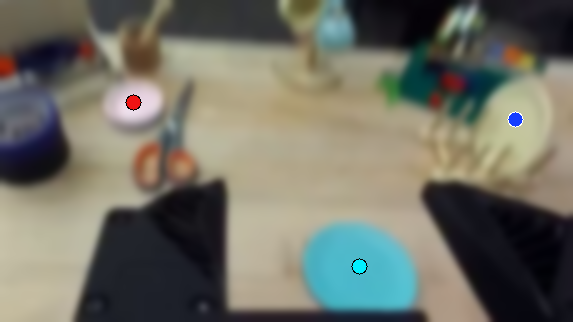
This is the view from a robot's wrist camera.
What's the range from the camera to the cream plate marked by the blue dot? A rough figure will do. 0.50 m
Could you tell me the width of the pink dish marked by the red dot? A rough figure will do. 0.08 m
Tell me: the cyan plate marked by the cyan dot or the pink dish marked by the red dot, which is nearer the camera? the cyan plate
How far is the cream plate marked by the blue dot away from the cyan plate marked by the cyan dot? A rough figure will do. 0.25 m
